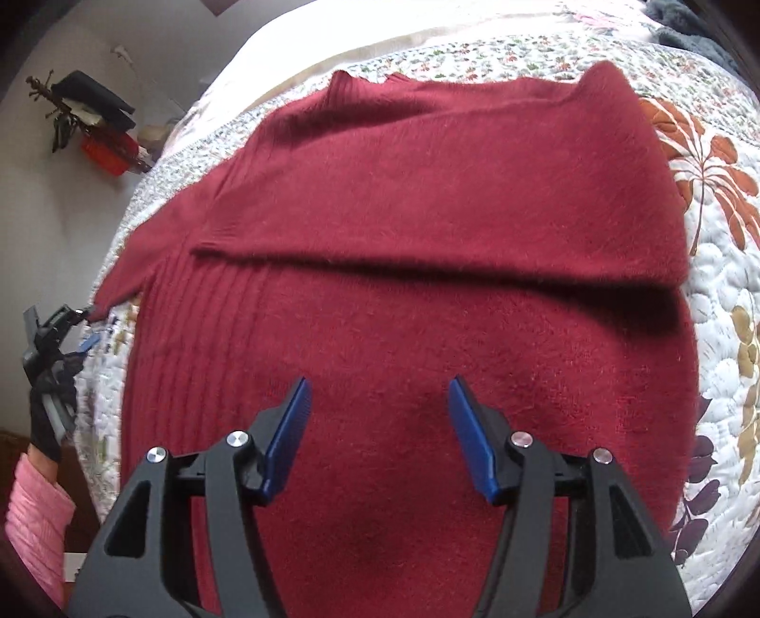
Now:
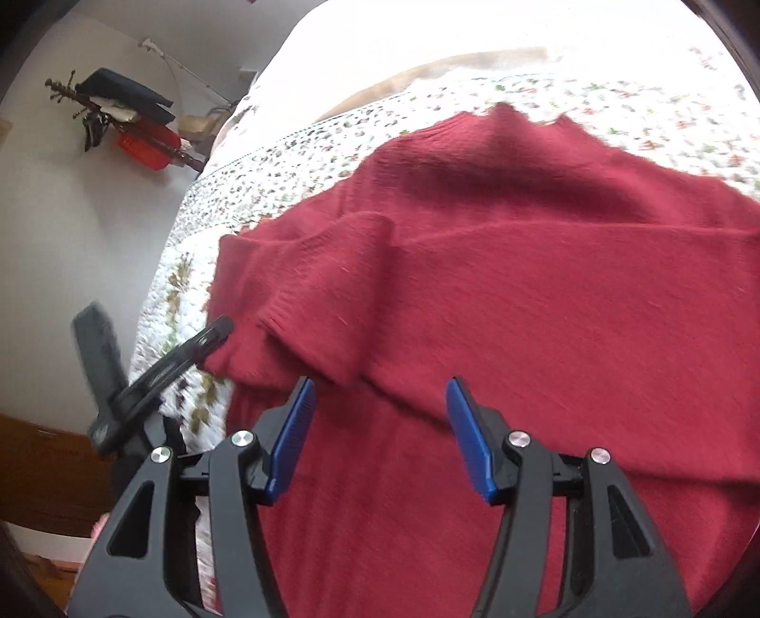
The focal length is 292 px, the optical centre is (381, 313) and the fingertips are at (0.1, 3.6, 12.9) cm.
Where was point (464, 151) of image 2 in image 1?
[308, 106]
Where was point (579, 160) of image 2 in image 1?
[388, 93]
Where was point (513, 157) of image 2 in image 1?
[336, 101]
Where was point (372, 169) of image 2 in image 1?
[256, 133]
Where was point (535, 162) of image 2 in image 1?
[350, 101]
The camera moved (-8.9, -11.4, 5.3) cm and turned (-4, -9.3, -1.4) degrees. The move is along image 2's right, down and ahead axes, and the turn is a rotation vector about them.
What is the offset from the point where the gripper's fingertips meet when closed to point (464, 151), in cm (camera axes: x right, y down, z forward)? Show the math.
Same point in image 1: (308, 106)
Lens distortion: too large to triangulate
Estimated depth: about 17.6 cm
Right of the camera: about 5.8 cm
Down from the camera: about -11.3 cm
Offset = (right, down, depth) - fingertips = (5.8, -11.3, 17.6) - (0.1, 3.6, 12.9) = (5.7, -14.9, 4.7) cm
Would closing now pinch that exact spot? no
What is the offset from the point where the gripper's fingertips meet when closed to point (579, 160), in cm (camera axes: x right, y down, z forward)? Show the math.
Same point in image 1: (388, 93)
Lens distortion: too large to triangulate
Estimated depth: about 14.2 cm
Right of the camera: about 13.3 cm
Down from the camera: about -10.2 cm
Offset = (right, down, depth) - fingertips = (13.3, -10.2, 14.2) - (0.1, 3.6, 12.9) = (13.2, -13.8, 1.3) cm
Would closing now pinch that exact spot? no
